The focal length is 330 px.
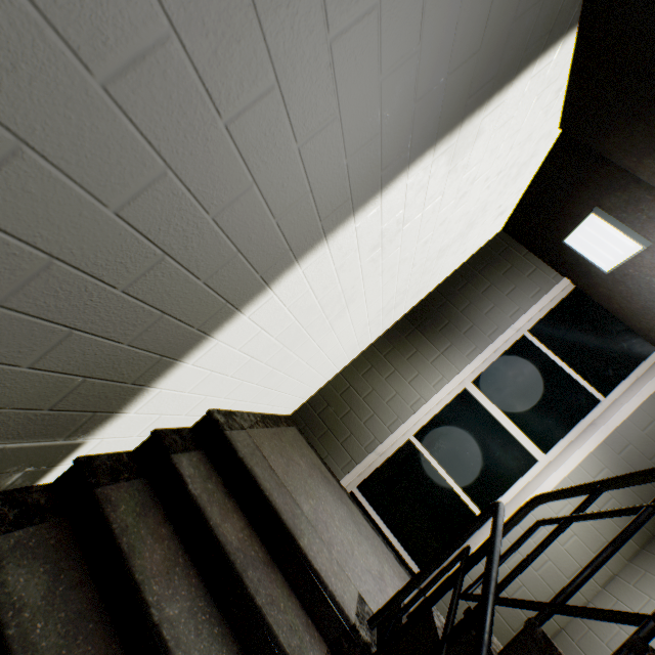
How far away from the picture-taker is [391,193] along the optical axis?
61.6 inches

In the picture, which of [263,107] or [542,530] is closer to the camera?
[263,107]

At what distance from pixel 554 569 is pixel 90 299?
4113 mm

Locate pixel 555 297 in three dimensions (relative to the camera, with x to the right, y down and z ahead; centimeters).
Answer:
(264, -35, 380)

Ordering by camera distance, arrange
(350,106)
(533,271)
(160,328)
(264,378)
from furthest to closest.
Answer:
1. (533,271)
2. (264,378)
3. (160,328)
4. (350,106)

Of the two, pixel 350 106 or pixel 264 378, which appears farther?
pixel 264 378

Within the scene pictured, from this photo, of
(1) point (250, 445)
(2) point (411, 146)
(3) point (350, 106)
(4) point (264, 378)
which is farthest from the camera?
(4) point (264, 378)

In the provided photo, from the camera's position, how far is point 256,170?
94 cm

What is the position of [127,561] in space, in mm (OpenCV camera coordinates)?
(-779, 911, 1275)

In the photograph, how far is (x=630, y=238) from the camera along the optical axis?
2713mm

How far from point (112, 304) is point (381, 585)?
248 cm

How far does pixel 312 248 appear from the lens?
146 centimetres

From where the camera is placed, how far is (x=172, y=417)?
1.77 meters

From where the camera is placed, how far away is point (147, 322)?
1110 millimetres

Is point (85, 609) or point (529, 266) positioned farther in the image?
point (529, 266)

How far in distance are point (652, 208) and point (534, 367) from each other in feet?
5.89

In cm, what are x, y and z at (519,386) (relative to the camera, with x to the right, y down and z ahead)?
(212, 65, 362)

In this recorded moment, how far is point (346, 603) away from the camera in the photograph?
1.68 metres

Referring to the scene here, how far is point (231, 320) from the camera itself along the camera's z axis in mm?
1453

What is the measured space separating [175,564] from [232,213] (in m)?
1.51

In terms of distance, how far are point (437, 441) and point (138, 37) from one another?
3.83 metres

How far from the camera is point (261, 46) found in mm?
713

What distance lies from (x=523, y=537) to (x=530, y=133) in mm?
2445
